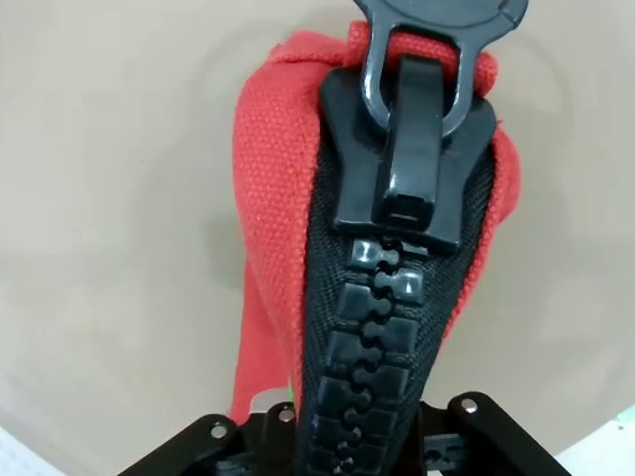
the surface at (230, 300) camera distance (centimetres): 19
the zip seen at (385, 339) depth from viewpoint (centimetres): 7
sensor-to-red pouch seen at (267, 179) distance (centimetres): 8
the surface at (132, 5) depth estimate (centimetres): 14
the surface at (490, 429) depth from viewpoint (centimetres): 9
